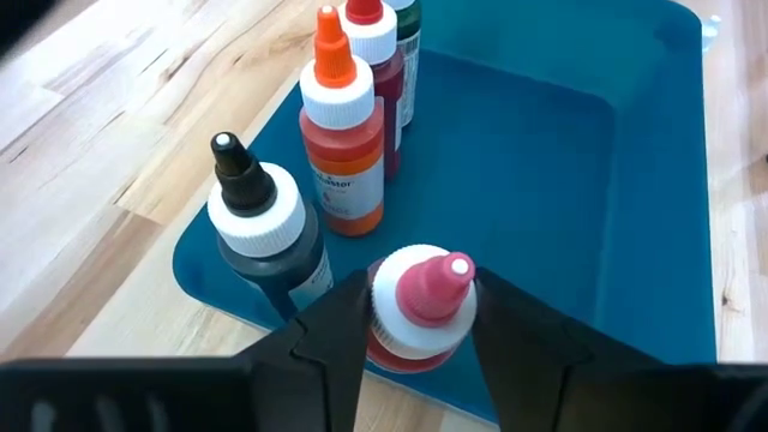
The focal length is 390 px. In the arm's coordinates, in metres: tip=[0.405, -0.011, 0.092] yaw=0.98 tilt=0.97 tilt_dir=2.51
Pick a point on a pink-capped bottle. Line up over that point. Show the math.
Pink-capped bottle: pixel (413, 315)
Going straight down, the gripper lands at: (422, 287)
Gap right in the image ≈ -0.004 m
Gap up in the image ≈ -0.014 m
Image right, in the arm's axes = (cos(yaw), sin(yaw)) = (cos(0.98), sin(0.98)) = (0.557, 0.830)
Image up, in the arm's axes = (-sin(yaw), cos(yaw)) = (-0.830, 0.557)
Move = gap right × image right + gap up × image up = -0.004 × (0.557, 0.830) + (-0.014) × (-0.830, 0.557) = (0.009, -0.011) m
Target = tip + move = (0.405, -0.011) + (0.009, -0.011) = (0.414, -0.022) m
Length of the move = √(0.009² + (-0.011)²) = 0.014 m
Lined up before moving (within 0.02 m)? 0.014 < 0.02, so yes
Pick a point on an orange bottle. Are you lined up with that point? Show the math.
Orange bottle: pixel (346, 143)
Going straight down, the gripper lands at: (422, 287)
Gap right in the image ≈ -0.026 m
Gap up in the image ≈ 0.063 m
Image right, in the arm's axes = (cos(yaw), sin(yaw)) = (cos(0.98), sin(0.98)) = (0.557, 0.830)
Image up, in the arm's axes = (-sin(yaw), cos(yaw)) = (-0.830, 0.557)
Move = gap right × image right + gap up × image up = -0.026 × (0.557, 0.830) + 0.063 × (-0.830, 0.557) = (-0.067, 0.014) m
Target = tip + move = (0.405, -0.011) + (-0.067, 0.014) = (0.338, 0.003) m
Length of the move = √((-0.067)² + 0.014²) = 0.068 m
Lined up (within 0.02 m)? 0.068 ≥ 0.02, so no
